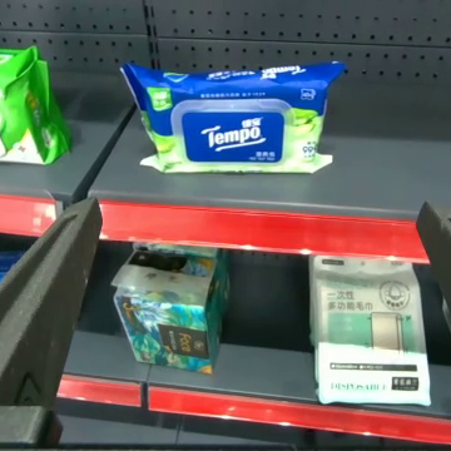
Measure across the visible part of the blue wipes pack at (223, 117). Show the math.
Actual size ≈ 17.7 cm
Opposite edges: (142, 118), (324, 117)
Size in the image = sqrt((324 - 142)^2 + (118 - 117)^2) = 182 px
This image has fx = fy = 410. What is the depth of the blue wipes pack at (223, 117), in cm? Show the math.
Depth = focal length * actual size / size in the image = 410 * 17.7 / 182 = 39.9 cm
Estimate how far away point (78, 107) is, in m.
0.568
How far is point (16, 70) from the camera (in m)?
0.396
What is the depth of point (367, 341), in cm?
66.3
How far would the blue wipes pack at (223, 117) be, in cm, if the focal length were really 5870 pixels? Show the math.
Depth = focal length * actual size / size in the image = 5870 * 17.7 / 182 = 570.9 cm
